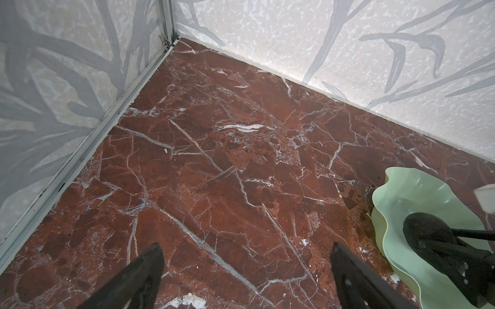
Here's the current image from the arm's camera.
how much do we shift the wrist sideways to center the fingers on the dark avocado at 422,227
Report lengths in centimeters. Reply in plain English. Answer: To line the gripper up with the dark avocado at 422,227, it needs to move 28.9 cm right.
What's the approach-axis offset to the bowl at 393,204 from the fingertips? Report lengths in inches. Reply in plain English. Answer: Along where the gripper points, the separation between its tips and the bowl at 393,204 is 8.3 in.
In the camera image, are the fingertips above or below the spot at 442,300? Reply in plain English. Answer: The fingertips appear above the spot at 442,300 in the camera image.
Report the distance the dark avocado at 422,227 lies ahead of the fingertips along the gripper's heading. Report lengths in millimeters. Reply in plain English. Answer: For the fingertips to be even with the dark avocado at 422,227, the arm must advance 136 mm.
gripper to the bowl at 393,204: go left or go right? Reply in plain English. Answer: To center on the bowl at 393,204, the arm must translate right.
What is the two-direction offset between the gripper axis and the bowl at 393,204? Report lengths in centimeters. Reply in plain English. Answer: The alignment correction needed for the bowl at 393,204 in gripper coordinates is 30.7 cm right and 16.0 cm down.
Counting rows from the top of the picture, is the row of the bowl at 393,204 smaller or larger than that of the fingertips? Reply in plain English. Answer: The row number is smaller for the bowl at 393,204.
